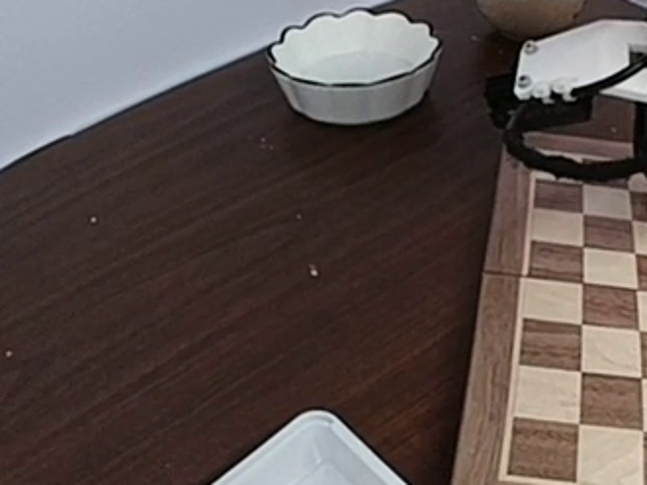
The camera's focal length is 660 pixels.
**Question:** In this picture, how far from the camera is point (x=591, y=87), in metres? Tell me briefly.
**Answer:** Around 0.282 metres.

**Question:** If I'm looking through this camera, how far away is point (x=544, y=345), in metres? Tell me briefly.
**Answer:** About 0.307 metres from the camera.

**Question:** point (x=122, y=294) or point (x=520, y=0) nearer to camera
Tell me briefly.
**Answer:** The closer one is point (x=122, y=294).

**Question:** Camera-wise, point (x=122, y=143) or point (x=327, y=264), which is closer? Tell me briefly.
**Answer:** Point (x=327, y=264) sits closer.

**Question:** Estimate depth: point (x=456, y=178). (in metres) Tell me briefly.
**Answer:** It's 0.449 metres away.

**Question:** Please compute the straight-line distance between point (x=122, y=294) and point (x=520, y=0). (in metres) Tell me briefly.
**Answer:** Straight line: 0.410 metres.

**Question:** What's the distance between point (x=122, y=143) and point (x=544, y=345), in metres? Tell me briefly.
**Answer:** The distance is about 0.386 metres.

**Question:** Estimate the true distance between point (x=327, y=264) and point (x=456, y=178). (in metres) Tell me briefly.
**Answer:** My estimate is 0.117 metres.

